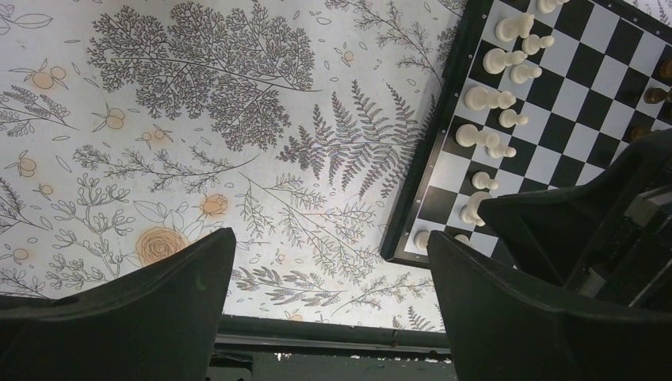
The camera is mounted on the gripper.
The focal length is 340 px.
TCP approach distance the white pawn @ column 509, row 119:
156 mm
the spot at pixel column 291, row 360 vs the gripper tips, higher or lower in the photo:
lower
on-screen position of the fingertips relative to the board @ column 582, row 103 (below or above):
below
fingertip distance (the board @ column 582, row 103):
302 mm
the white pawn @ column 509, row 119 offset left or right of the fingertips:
151 mm right
